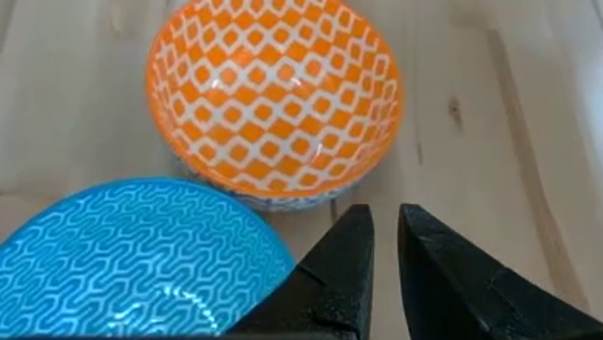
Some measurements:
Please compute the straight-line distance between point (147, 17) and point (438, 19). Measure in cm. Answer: 18.7 cm.
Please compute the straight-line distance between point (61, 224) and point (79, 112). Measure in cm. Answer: 9.5 cm.
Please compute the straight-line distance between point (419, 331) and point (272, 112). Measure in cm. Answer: 20.0 cm.
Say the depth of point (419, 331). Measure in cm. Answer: 8.8 cm.
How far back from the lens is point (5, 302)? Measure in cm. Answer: 18.8 cm.
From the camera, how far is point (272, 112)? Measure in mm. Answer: 275 mm.
